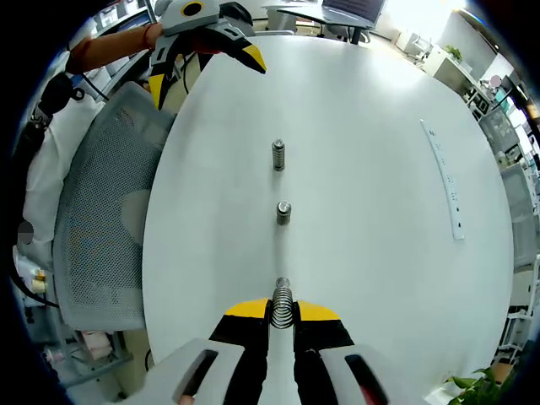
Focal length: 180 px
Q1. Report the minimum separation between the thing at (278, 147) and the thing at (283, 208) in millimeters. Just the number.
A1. 67

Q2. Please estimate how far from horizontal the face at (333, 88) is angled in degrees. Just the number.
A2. 0

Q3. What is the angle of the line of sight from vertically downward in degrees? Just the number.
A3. 18

